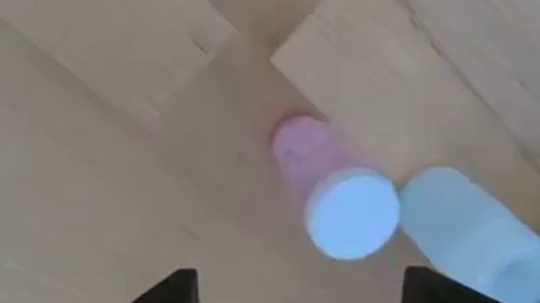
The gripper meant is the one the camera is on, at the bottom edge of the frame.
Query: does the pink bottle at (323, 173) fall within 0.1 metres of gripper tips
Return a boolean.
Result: True
